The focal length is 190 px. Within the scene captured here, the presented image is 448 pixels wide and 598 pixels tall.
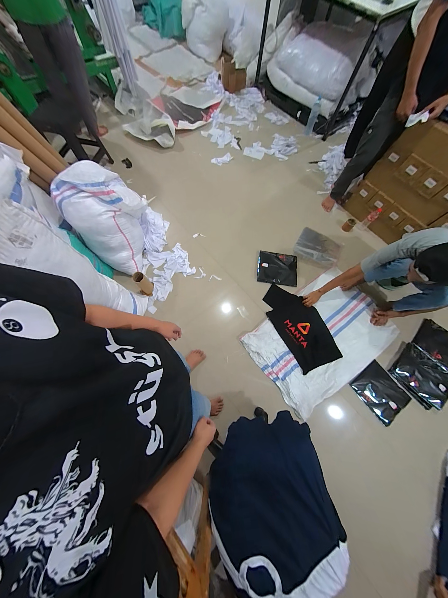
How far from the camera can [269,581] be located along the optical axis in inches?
25.89

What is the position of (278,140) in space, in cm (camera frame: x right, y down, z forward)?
(60.8, -178.2, 211.3)

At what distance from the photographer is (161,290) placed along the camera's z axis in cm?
149.1

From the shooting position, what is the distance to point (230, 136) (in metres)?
2.183

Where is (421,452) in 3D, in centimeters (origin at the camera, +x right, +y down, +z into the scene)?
(139.0, 108.1, 132.2)

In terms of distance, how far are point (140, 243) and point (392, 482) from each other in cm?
253.4

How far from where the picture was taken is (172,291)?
4.998 feet

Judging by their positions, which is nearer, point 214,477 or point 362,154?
point 214,477

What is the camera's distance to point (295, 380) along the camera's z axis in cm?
129.6

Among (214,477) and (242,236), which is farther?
(242,236)

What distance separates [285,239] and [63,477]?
1.805 meters

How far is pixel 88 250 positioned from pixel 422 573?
2.700 meters

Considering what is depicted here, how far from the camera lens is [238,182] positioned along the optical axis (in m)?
1.927

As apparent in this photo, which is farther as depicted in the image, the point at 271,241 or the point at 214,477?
the point at 271,241

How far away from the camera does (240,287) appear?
1539mm

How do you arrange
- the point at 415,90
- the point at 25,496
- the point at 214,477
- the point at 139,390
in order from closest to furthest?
the point at 25,496
the point at 139,390
the point at 214,477
the point at 415,90

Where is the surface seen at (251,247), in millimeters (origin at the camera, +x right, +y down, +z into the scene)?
(242, -457, 1675)

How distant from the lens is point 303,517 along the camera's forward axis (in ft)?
2.366

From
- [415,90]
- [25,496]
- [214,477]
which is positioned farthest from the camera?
[415,90]

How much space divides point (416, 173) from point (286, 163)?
3.794ft

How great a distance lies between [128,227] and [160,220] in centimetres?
47.9

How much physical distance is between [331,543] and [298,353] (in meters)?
0.853

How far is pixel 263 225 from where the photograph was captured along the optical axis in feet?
5.591
